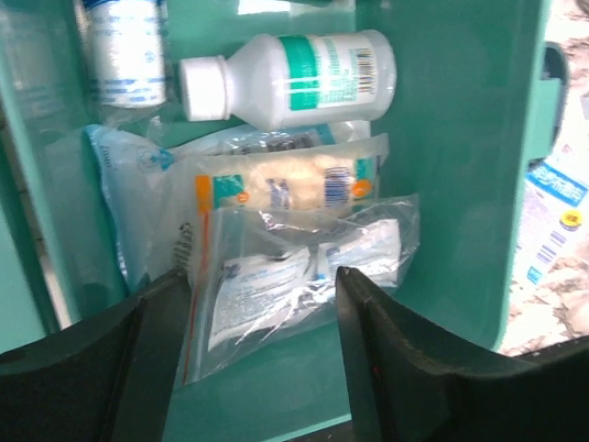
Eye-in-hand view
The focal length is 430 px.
Relative to the camera, pixel (21, 293) sits at a depth of 4.8 inches.
Measured from the camera, the closer of pixel (173, 417) and pixel (346, 44) is pixel (173, 417).
Between pixel (238, 232) and pixel (97, 373), the one lying at greater depth is pixel (238, 232).
The segment joining pixel (173, 417) and pixel (346, 44) has a length of 7.0 inches.
Pixel (209, 327) sits 6.8 inches from the camera.
Seen from the camera, pixel (328, 366) lies at a depth of 7.3 inches.
The distance of pixel (328, 366) from pixel (238, 232) is about 2.7 inches.
